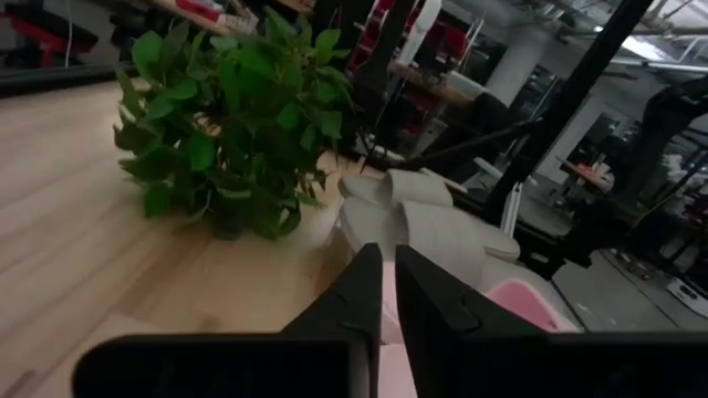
Q1. Is the plant on the left or right of the gripper as seen in the photo?
A1. left

Q2. As the gripper's camera sees it, which way, up or down, to aim at the plant?
A2. up

Q3. how far is the plant in front of gripper along the direction its pointing
Report lengths in millimeters.
A3. 218

